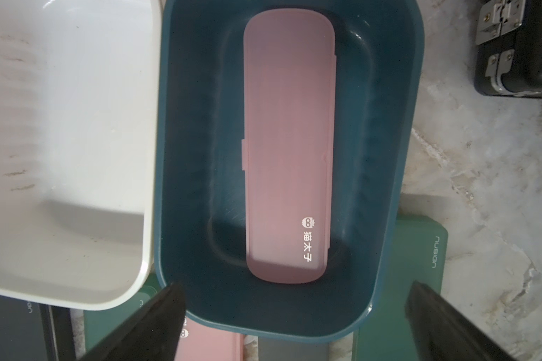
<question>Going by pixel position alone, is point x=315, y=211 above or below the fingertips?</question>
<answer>Above</answer>
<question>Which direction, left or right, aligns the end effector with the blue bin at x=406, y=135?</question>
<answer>Right</answer>
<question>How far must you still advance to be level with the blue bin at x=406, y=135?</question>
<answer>8.1 cm</answer>
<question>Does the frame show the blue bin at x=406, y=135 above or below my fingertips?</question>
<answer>Above</answer>
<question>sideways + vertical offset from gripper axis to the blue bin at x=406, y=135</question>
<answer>Right 6.9 cm, up 3.5 cm</answer>
